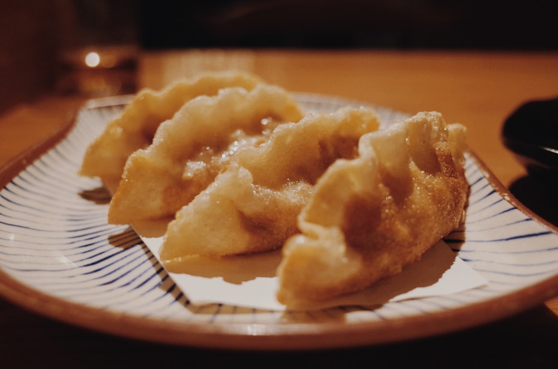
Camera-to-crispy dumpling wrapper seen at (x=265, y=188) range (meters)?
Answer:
0.222 metres.
